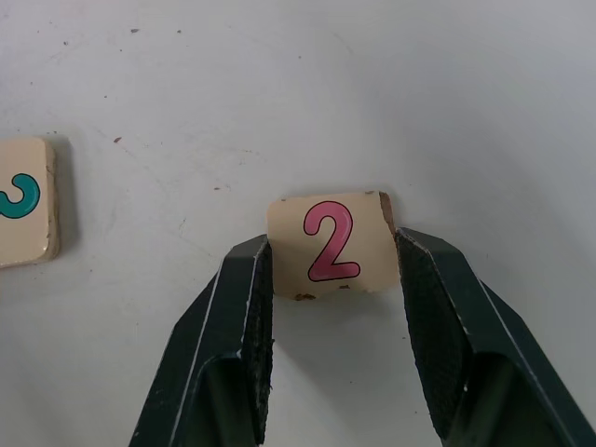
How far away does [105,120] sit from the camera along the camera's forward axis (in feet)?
0.354

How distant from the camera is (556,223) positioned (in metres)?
0.107

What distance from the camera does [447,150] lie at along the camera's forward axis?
0.110m

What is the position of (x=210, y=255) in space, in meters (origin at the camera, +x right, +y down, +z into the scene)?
(-0.024, 0.009, 0.100)

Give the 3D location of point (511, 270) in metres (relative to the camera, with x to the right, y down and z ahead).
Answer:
(0.060, 0.014, 0.102)

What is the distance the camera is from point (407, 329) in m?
0.096

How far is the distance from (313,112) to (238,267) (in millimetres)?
56

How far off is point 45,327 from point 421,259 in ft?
0.314

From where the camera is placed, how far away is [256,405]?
0.066 metres

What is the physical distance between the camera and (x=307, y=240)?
9.9cm

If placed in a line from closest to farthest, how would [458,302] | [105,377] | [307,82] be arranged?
[458,302], [105,377], [307,82]

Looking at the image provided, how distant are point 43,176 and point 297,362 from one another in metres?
0.084

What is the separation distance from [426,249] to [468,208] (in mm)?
35

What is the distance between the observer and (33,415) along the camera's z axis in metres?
0.088

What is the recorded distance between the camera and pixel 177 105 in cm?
11.0

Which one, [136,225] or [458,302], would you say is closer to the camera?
[458,302]

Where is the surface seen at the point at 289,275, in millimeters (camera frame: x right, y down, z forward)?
(-3, 14, 98)

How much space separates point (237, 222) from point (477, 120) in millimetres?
80

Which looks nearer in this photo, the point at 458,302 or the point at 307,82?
the point at 458,302

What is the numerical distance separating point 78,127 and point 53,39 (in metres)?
0.032

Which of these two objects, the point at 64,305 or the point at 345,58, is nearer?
the point at 64,305

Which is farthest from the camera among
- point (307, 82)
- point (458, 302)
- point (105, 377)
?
point (307, 82)

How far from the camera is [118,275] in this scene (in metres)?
0.098
